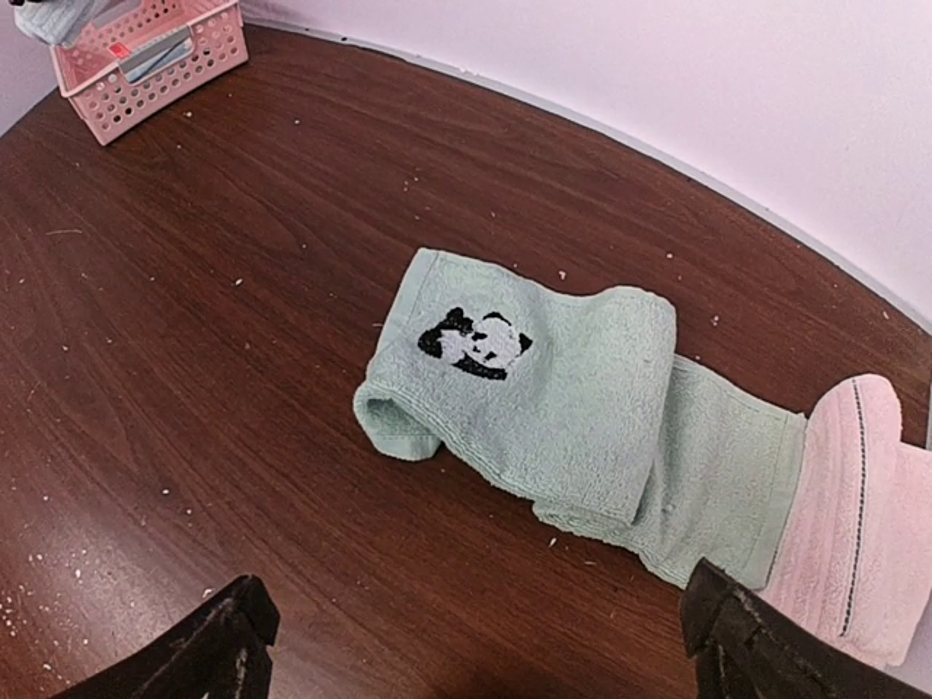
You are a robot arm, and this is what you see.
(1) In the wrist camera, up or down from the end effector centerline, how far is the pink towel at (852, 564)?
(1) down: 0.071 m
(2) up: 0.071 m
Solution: 1
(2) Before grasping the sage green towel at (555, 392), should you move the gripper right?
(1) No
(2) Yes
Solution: 2
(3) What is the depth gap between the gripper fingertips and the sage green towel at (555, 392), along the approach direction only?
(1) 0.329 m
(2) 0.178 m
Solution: 2
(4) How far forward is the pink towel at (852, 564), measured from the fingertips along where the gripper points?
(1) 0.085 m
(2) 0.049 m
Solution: 2
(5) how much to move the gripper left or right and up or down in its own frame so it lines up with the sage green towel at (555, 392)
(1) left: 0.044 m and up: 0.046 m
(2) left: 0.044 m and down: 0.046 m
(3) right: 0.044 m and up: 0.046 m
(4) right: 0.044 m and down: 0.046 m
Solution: 4
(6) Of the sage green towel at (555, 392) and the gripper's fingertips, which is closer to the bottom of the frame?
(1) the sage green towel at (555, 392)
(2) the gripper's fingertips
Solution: 2
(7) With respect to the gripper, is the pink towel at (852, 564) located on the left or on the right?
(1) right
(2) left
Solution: 1
